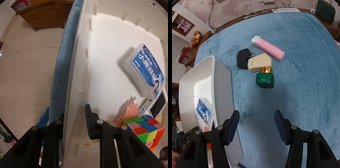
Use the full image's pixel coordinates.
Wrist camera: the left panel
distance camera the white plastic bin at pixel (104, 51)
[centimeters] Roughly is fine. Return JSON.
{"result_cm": 14}
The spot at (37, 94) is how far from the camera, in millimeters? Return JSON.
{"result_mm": 887}
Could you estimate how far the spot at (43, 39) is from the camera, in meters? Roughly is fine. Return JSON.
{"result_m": 0.87}
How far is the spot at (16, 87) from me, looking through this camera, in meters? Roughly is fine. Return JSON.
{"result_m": 0.88}
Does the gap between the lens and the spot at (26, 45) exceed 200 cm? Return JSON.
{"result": false}
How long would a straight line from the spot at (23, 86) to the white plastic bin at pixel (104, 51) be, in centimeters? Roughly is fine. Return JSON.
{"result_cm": 117}
